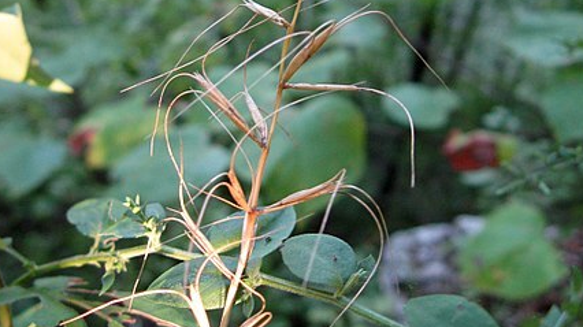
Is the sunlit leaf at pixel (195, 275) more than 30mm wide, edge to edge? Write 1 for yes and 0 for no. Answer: 0
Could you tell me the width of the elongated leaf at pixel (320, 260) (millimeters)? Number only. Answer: 14
